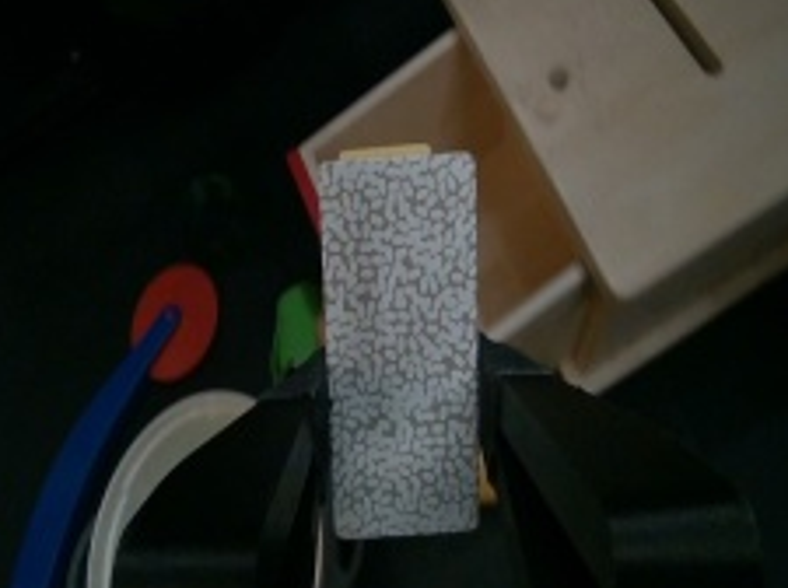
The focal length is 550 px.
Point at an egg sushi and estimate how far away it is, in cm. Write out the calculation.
Location: (390, 330)
Endpoints: (327, 345), (478, 342)
Size in the image = √((478 - 327)² + (345 - 342)²) = 151 px
Actual size ≈ 3.2 cm
Depth = focal length × actual size / size in the image = 550 × 3.2 / 151 = 11.7 cm
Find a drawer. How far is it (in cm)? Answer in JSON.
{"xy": [642, 75], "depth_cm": 22.8}
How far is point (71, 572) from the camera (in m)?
0.280
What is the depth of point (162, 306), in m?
0.351
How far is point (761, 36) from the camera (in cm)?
22.4
